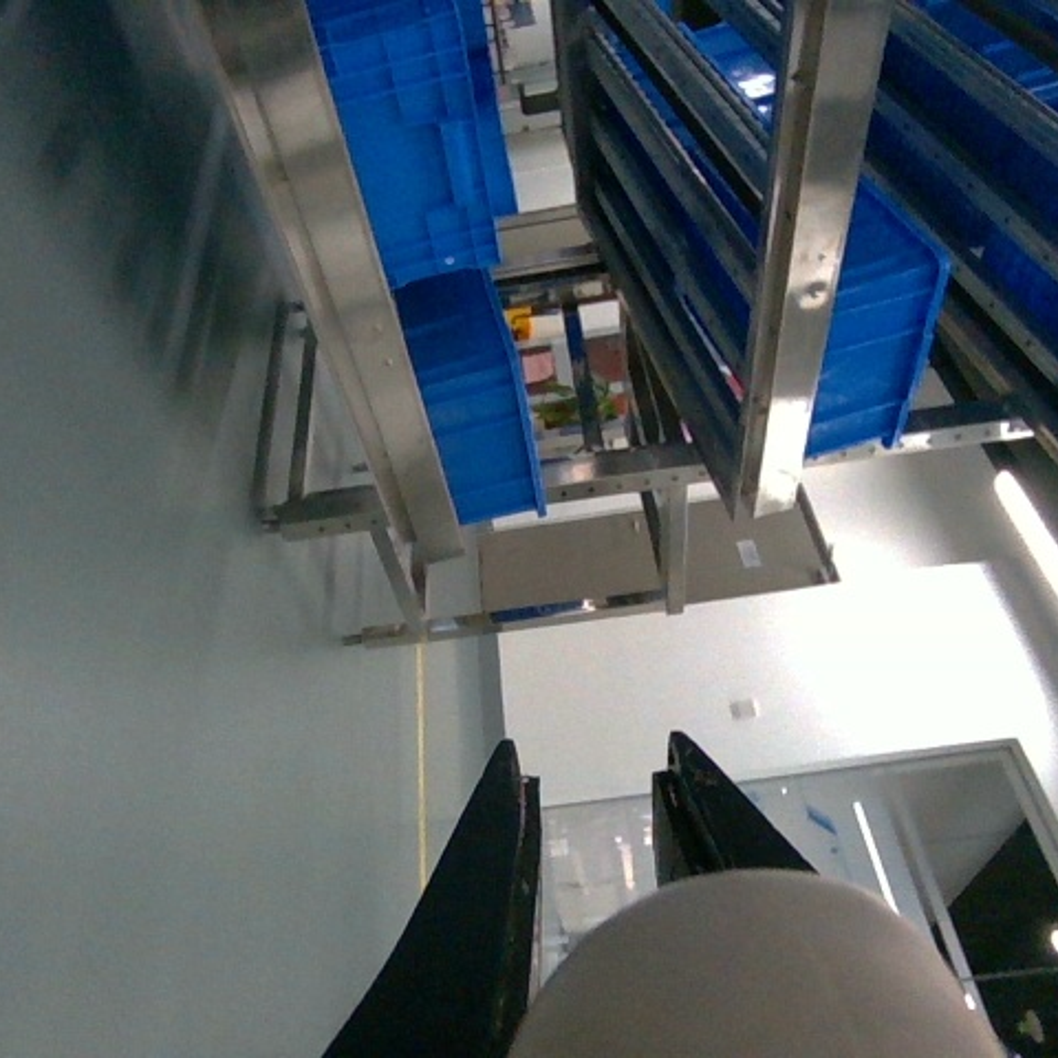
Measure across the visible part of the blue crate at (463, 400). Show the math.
Physical size ≈ 14.2 cm
Edges: (428, 411), (523, 384)
Apparent size = √((523 − 428)² + (411 − 384)²) = 99 px
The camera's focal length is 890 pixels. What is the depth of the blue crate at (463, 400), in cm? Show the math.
Depth = focal length × physical size / apparent size = 890 × 14.2 / 99 = 127.7 cm
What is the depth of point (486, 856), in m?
0.086
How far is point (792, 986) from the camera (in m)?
0.073
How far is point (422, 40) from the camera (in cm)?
88.4
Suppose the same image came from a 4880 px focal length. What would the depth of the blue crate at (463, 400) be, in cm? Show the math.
Depth = focal length × physical size / apparent size = 4880 × 14.2 / 99 = 700.0 cm
